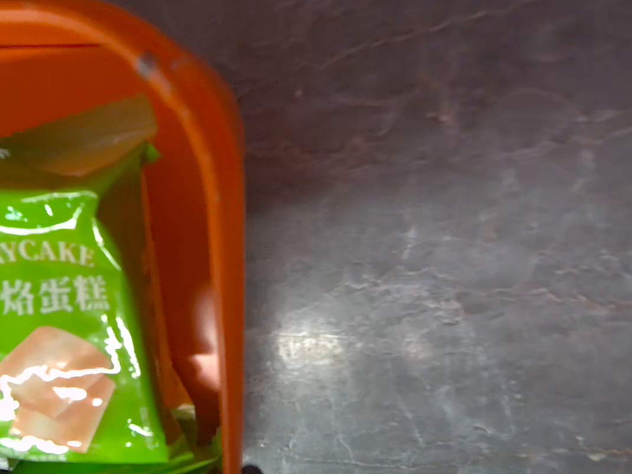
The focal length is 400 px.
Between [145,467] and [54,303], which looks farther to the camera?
[145,467]

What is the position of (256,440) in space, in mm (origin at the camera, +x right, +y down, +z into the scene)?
(-28, 89, 179)

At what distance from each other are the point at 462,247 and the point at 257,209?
0.243ft

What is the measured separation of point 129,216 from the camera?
0.074 metres

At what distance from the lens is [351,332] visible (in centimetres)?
16.4

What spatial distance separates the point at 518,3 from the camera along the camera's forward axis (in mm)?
136

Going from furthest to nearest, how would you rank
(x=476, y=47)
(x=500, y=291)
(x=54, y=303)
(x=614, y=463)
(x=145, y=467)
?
1. (x=614, y=463)
2. (x=500, y=291)
3. (x=476, y=47)
4. (x=145, y=467)
5. (x=54, y=303)

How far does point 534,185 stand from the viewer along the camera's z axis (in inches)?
5.96

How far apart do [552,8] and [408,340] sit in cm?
10.8

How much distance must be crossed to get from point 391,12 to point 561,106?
59 mm

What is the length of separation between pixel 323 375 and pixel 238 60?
0.119 meters

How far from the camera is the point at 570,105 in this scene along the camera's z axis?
0.476 ft

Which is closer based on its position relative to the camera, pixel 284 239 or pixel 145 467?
pixel 145 467

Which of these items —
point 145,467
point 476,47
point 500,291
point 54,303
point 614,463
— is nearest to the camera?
point 54,303

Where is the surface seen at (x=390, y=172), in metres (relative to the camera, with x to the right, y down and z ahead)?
(0.023, -0.020, 0.148)

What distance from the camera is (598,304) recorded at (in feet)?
0.535

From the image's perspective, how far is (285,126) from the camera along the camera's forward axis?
14.2 centimetres

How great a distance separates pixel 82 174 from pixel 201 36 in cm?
8.3

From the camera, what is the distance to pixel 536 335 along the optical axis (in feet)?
0.546

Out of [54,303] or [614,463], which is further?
[614,463]

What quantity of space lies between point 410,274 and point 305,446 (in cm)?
8.9

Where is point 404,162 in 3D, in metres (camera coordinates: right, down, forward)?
(0.028, -0.023, 0.147)

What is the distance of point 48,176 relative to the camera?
0.218ft
